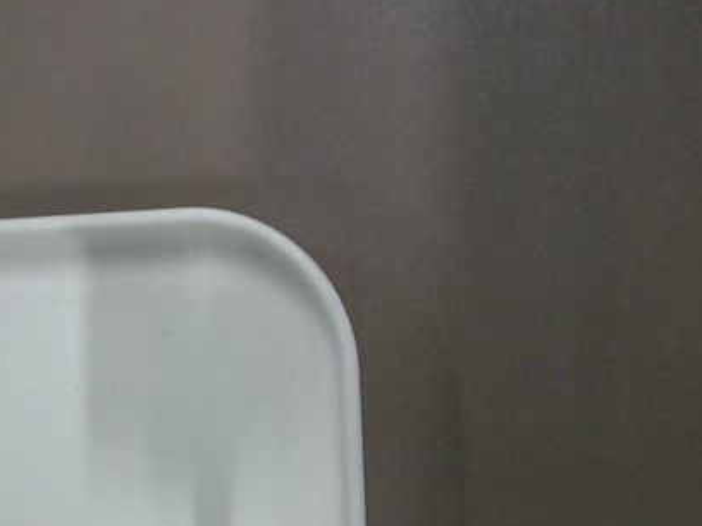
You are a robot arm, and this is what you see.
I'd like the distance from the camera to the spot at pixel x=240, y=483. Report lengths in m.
Roughly 0.176 m from the viewpoint.
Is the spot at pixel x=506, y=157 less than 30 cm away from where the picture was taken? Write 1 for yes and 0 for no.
1
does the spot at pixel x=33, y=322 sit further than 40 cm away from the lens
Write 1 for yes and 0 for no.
0
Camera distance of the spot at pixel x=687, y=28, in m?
I'd say 0.164 m.
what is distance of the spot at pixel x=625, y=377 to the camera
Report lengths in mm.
168 mm, roughly.
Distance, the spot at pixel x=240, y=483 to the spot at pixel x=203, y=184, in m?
I'd say 0.067 m.
